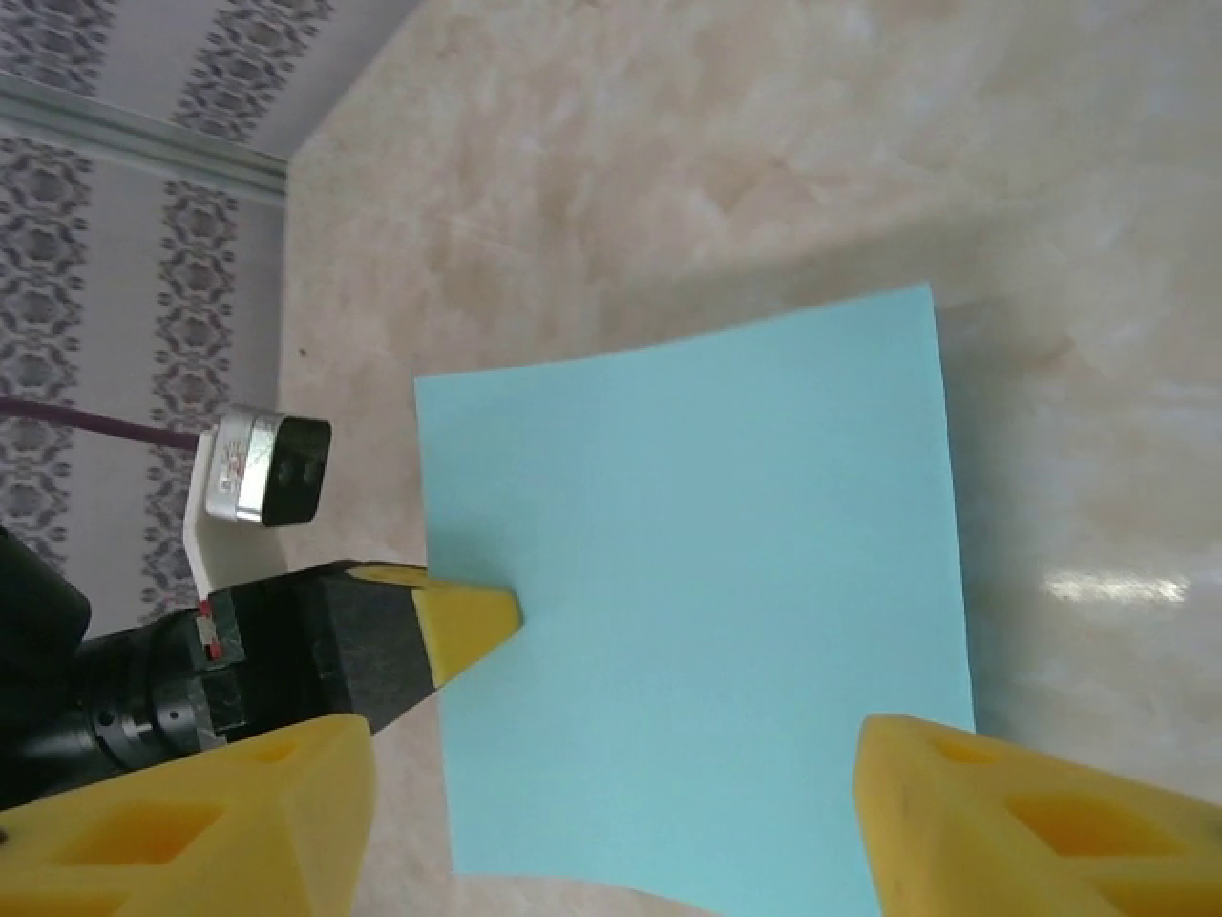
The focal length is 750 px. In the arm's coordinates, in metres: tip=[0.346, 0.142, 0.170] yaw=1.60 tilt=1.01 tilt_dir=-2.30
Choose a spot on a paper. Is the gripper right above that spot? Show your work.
Paper: at (715, 514)
Spot straight below the gripper: (1072, 664)
Error right in the picture: about -0.078 m
Error up in the picture: about 0.043 m
Picture right, in the arm's axes = (cos(yaw), sin(yaw)) = (cos(1.60), sin(1.60)) = (-0.029, 1.000)
Picture up, in the arm's axes = (-sin(yaw), cos(yaw)) = (-1.000, -0.029)
Move = error right * picture right + error up * picture up = -0.078 * (-0.029, 1.000) + 0.043 * (-1.000, -0.029) = (-0.041, -0.079) m
New position = tip + move = (0.346, 0.142) + (-0.041, -0.079) = (0.305, 0.063) m
Length of the move = sqrt((-0.041)^2 + (-0.079)^2) = 0.089 m
Lined up (within 0.02 m)? 0.089 >= 0.02, so no
